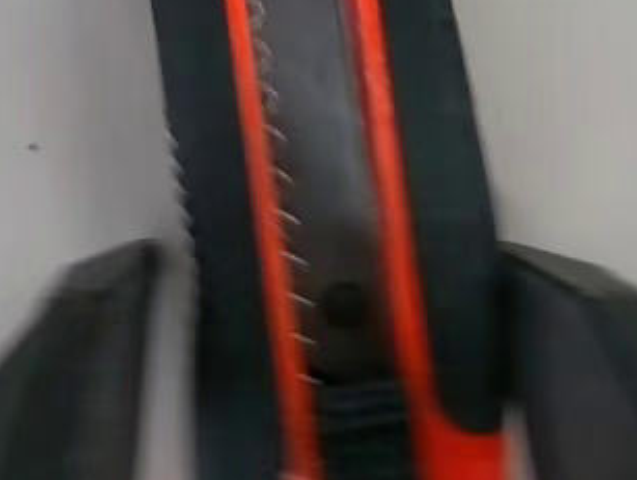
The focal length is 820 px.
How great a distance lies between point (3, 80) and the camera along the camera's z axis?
0.093m

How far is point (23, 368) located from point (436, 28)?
5.5cm

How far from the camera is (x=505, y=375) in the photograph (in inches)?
3.83

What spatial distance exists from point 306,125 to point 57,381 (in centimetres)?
3.7

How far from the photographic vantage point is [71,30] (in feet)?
0.305

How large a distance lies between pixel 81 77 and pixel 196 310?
0.030 metres

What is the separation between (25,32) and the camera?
0.304 feet

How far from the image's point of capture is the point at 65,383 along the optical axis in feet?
0.234

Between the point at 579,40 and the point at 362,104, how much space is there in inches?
1.17

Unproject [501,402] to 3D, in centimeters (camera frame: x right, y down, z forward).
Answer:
(2.0, 1.8, 9.2)

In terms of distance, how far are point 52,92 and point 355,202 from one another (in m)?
0.038

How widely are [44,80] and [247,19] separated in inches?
1.00

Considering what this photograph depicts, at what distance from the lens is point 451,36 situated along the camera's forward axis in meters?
0.090

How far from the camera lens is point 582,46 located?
3.89 inches

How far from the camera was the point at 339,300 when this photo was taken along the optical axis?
88 millimetres

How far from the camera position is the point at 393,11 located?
0.290 ft

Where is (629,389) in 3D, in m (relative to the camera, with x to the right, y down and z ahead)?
(0.027, 0.013, 0.073)

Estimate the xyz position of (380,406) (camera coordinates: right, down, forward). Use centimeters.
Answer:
(0.6, 1.8, 8.8)
